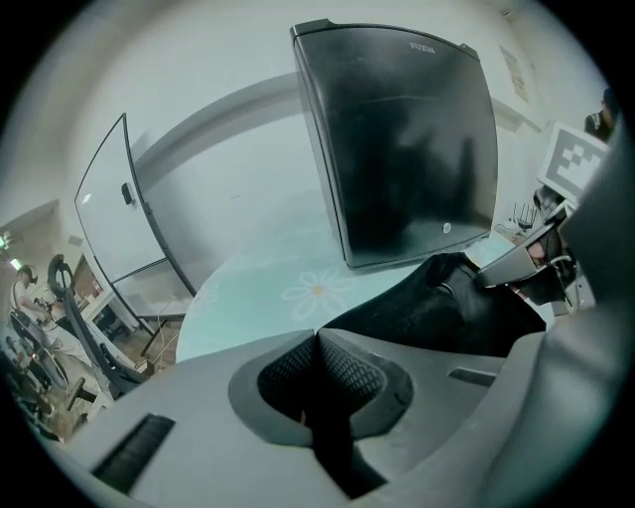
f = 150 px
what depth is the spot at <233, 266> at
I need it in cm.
The range from the camera to the spot at <233, 266> is 50.7 cm.
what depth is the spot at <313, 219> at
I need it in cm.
The range from the camera to the spot at <313, 219> is 76.5 cm.
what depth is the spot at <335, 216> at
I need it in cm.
The range from the camera to the spot at <335, 216> is 27.1 cm.
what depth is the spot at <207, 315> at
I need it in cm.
The range from the camera to the spot at <207, 315> is 30.0 cm.
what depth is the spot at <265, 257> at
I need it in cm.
The range from the camera to the spot at <265, 257> is 50.5 cm.
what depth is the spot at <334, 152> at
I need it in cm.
The range from the camera to the spot at <334, 152> is 19.2 cm.
